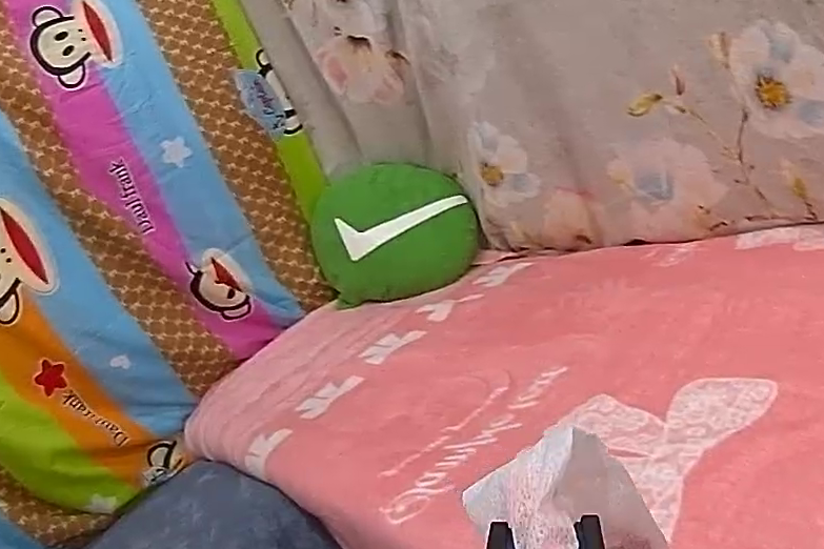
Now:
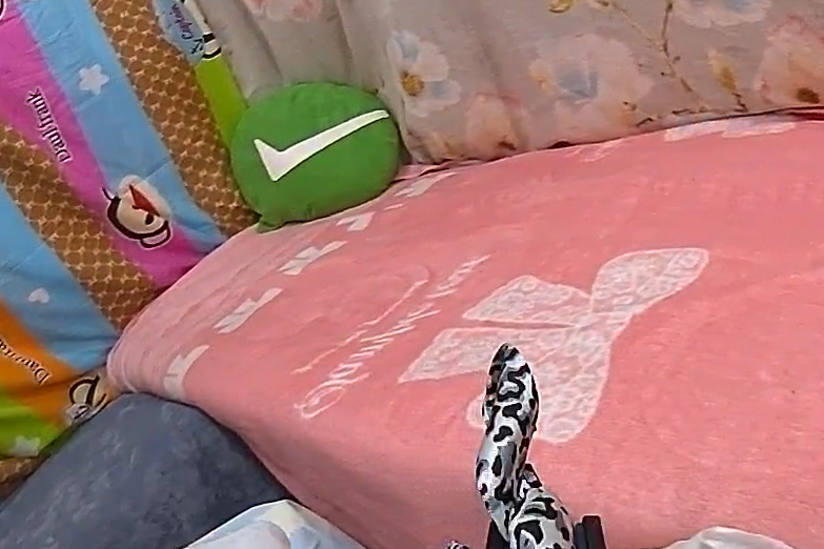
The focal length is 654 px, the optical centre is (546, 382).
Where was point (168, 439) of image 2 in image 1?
[249, 516]
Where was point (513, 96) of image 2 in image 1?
[590, 191]
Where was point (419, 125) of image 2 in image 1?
[498, 214]
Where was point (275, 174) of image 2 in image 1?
[355, 253]
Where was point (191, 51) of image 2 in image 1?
[272, 126]
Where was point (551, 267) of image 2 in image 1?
[628, 388]
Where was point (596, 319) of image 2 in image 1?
[670, 450]
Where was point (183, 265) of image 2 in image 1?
[263, 338]
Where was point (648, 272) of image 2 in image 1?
[720, 403]
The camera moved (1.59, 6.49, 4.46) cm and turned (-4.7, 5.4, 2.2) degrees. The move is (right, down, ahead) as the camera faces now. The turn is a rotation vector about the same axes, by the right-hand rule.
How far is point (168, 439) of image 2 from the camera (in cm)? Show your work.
Same point in image 1: (249, 516)
Lens distortion: too large to triangulate
Depth by eye ≈ 80.1 cm
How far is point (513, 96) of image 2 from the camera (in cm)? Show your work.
Same point in image 1: (590, 191)
Lens distortion: too large to triangulate
Depth by eye ≈ 105.2 cm
